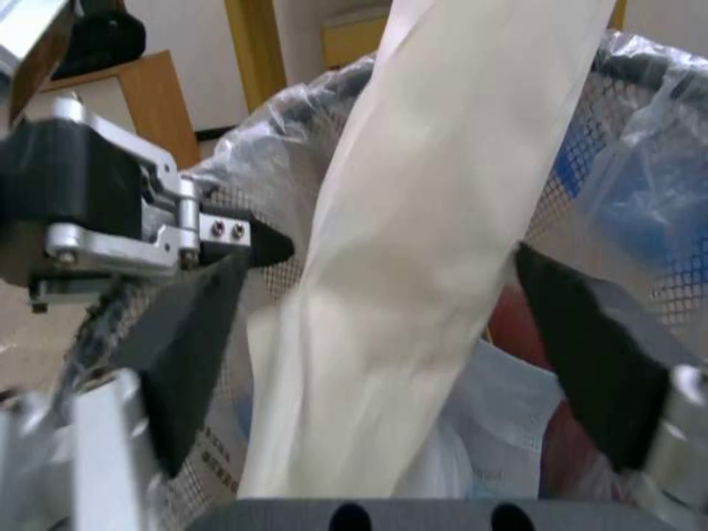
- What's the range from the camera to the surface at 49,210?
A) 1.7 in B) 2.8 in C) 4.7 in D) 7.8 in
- C) 4.7 in
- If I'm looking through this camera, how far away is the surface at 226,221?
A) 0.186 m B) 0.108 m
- A) 0.186 m
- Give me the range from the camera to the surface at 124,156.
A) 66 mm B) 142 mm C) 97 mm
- B) 142 mm
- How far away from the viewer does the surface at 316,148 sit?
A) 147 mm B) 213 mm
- B) 213 mm
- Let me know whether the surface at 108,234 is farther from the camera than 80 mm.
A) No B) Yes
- B) Yes
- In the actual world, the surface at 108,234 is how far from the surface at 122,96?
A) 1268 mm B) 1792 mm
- A) 1268 mm
